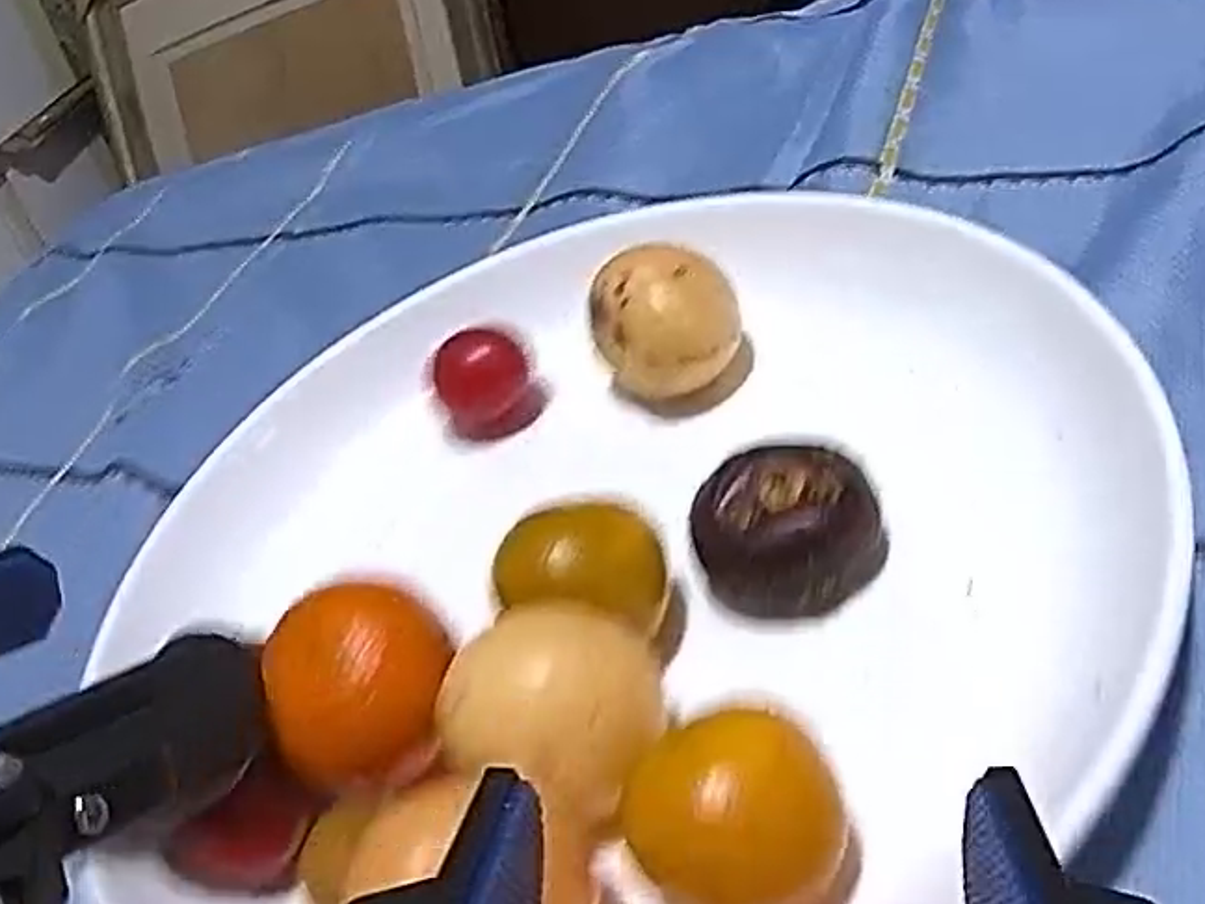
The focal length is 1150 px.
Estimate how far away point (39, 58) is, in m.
1.290
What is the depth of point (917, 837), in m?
0.196
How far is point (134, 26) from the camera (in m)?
1.279
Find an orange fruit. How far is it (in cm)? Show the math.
Pixel: (729, 821)
Endpoints: (655, 890), (830, 767)
Apparent size = √((830 - 655)² + (890 - 767)²) = 214 px
Actual size ≈ 3.5 cm
Depth = focal length · actual size / apparent size = 1150 · 3.5 / 214 = 18.8 cm
